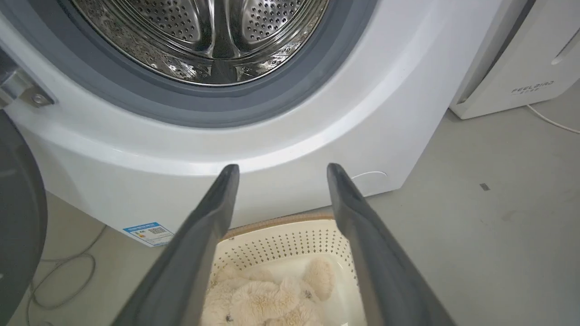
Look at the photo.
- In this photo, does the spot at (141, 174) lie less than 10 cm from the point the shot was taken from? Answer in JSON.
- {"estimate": false}
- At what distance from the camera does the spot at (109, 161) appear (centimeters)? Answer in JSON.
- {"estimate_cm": 28.9}
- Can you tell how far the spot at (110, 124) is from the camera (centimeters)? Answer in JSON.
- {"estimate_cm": 27.0}
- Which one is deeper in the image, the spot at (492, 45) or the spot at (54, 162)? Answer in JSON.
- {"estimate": "spot at (492, 45)"}
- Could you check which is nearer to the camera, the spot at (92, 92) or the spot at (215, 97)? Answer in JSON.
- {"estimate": "spot at (92, 92)"}
